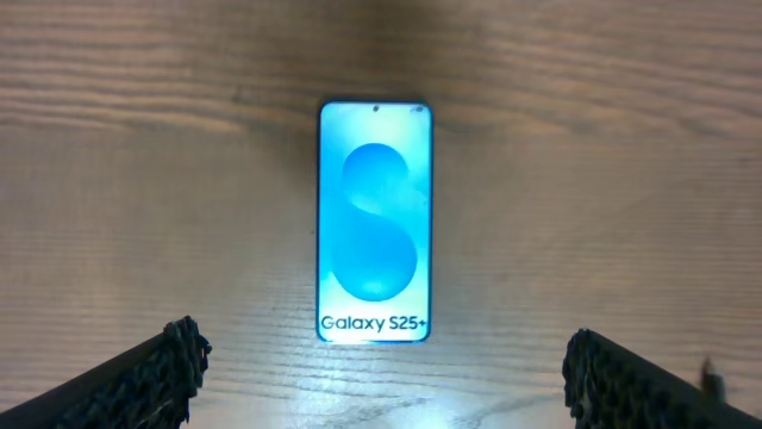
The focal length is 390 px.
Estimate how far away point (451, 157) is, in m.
0.264
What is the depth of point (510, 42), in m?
0.264
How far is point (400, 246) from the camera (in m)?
0.254
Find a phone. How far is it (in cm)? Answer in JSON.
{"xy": [374, 132], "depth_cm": 25.1}
